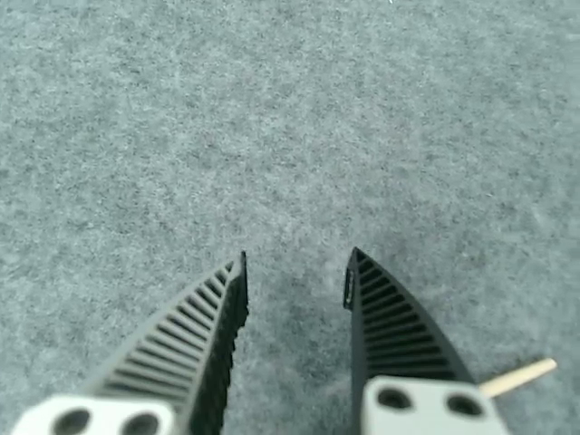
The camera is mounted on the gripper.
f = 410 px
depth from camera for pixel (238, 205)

The depth is 174 millimeters.

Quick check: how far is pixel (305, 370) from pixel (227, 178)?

About 84 millimeters, straight-line.

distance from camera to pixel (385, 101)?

About 205 millimeters.

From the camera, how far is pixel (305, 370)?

It's roughly 159 millimeters from the lens.

